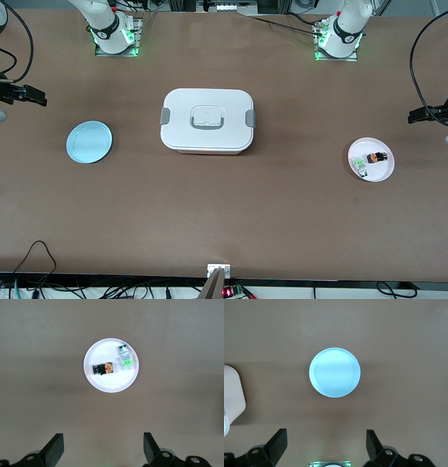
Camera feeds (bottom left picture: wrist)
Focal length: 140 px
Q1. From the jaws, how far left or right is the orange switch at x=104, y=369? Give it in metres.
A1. Left: 0.020 m

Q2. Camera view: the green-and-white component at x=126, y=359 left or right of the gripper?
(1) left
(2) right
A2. 2

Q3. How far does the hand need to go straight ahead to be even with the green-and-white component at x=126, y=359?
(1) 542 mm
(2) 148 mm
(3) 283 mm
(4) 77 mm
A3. 3

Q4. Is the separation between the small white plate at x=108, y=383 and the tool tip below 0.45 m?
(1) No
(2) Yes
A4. 2

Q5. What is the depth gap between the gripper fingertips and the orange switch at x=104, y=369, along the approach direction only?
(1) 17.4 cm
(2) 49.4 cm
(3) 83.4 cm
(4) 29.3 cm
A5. 4

